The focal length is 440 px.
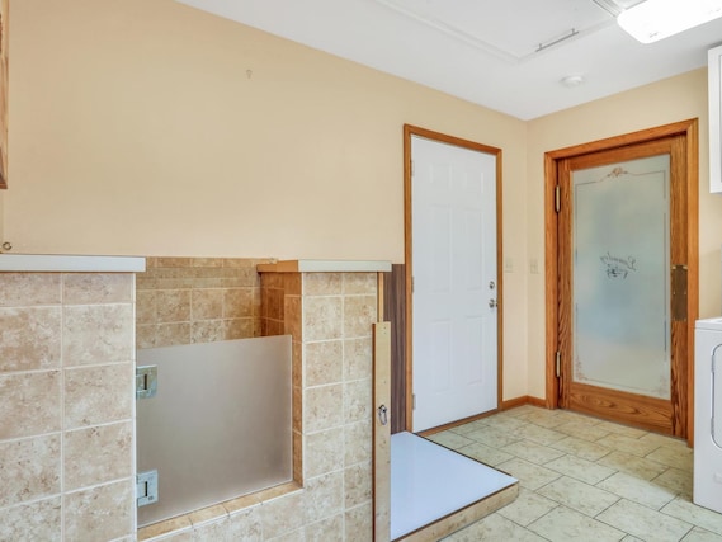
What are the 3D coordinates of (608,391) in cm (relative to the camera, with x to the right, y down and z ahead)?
(191, 93, 332)

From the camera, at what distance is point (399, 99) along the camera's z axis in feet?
9.86

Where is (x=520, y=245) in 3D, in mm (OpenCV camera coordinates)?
(1384, -219, 3748)

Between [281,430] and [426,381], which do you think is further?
[426,381]

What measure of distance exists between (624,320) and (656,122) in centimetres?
142

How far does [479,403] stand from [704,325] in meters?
1.72

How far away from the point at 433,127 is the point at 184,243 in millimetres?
1938

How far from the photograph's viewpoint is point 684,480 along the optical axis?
2.35m

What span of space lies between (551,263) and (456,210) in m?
1.00

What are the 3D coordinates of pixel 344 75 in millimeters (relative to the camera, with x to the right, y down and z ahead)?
(-101, -1225, 2757)

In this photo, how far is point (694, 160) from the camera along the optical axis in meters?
2.77

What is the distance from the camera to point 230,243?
7.55ft

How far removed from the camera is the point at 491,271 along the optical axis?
3.54 m

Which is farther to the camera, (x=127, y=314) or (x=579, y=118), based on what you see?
(x=579, y=118)

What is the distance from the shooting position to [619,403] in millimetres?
3248

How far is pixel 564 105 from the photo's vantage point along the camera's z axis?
3.44 metres

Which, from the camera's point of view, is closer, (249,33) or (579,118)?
(249,33)

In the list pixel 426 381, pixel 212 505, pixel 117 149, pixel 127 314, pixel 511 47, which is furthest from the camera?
pixel 426 381

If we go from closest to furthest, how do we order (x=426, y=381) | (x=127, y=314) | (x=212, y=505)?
1. (x=127, y=314)
2. (x=212, y=505)
3. (x=426, y=381)

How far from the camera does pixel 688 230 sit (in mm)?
2809

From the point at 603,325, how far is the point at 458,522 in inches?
83.5

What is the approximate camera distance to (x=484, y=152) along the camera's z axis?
3.49 metres

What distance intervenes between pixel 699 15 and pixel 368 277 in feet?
6.65
